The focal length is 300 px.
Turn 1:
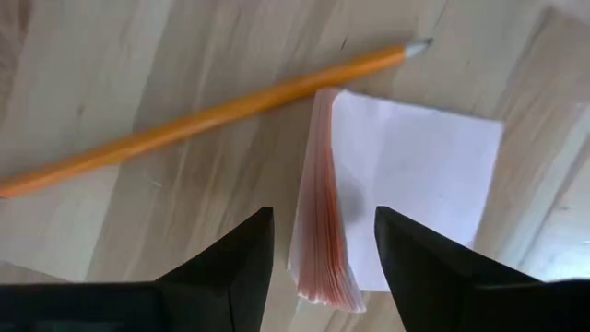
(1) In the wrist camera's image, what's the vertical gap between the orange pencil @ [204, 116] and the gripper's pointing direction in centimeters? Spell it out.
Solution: up by three centimetres
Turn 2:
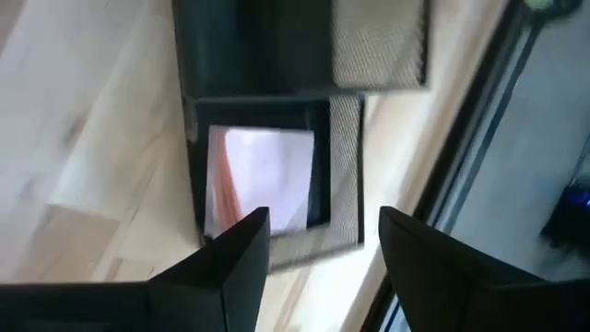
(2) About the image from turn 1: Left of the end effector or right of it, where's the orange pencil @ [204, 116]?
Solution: left
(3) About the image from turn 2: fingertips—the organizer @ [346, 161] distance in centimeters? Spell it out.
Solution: fourteen centimetres
